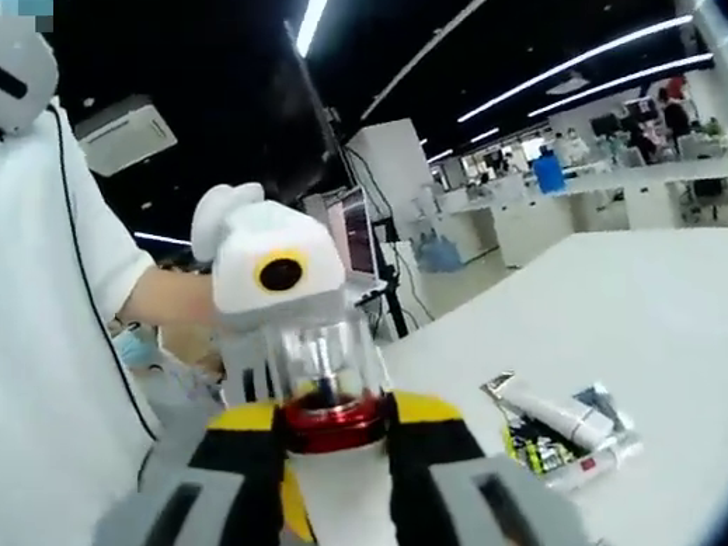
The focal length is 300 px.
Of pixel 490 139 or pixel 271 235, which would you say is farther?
pixel 490 139

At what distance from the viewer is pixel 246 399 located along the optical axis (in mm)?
138

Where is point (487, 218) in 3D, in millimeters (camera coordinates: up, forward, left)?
(717, 3654, -1660)

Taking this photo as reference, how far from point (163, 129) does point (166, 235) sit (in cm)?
240.7

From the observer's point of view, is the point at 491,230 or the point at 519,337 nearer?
the point at 519,337

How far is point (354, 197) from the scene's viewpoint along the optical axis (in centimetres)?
72.4

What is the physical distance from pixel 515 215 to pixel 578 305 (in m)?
2.407

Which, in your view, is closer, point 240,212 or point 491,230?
point 240,212

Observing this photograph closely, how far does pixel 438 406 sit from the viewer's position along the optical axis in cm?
9.7

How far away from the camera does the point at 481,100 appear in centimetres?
431.2

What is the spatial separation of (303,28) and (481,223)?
3108 millimetres

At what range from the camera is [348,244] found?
834mm

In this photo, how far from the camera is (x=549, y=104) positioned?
397.6cm

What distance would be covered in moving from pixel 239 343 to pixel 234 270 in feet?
0.165

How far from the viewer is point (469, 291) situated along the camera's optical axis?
108.83 inches

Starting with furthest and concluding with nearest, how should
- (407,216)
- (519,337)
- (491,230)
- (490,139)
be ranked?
(490,139) > (407,216) > (491,230) > (519,337)

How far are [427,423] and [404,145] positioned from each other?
515.5 cm

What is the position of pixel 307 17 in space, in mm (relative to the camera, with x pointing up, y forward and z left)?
(1765, 1435, 337)

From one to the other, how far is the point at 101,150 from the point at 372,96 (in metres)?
3.550

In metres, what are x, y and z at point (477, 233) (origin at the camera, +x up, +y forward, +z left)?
(0.512, 3.694, -1.517)

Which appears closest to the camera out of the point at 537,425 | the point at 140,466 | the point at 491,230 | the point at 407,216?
the point at 140,466

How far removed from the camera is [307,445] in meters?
0.086

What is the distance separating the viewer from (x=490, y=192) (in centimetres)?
304.9
